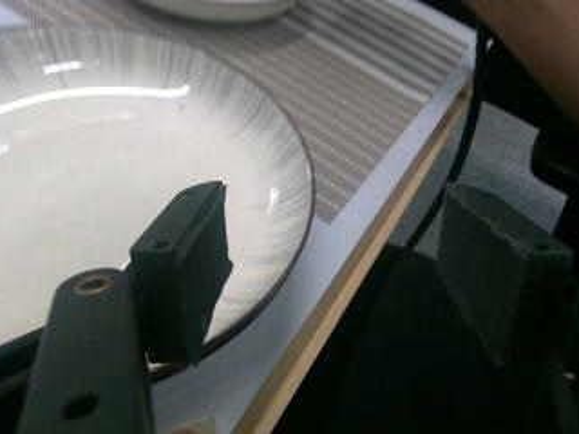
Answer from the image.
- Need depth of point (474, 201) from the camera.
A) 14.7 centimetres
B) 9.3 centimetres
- B
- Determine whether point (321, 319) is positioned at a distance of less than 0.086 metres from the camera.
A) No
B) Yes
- A
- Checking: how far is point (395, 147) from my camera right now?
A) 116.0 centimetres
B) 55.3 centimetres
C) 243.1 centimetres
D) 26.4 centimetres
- D
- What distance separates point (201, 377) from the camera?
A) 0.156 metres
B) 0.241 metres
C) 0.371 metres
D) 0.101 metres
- A
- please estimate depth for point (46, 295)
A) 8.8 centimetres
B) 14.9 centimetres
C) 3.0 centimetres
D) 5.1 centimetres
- B
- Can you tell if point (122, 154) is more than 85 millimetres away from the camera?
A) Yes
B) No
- A
